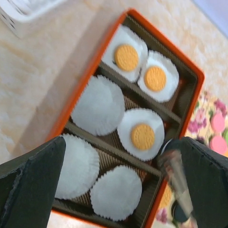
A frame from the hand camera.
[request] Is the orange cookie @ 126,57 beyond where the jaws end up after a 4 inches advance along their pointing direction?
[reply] Yes
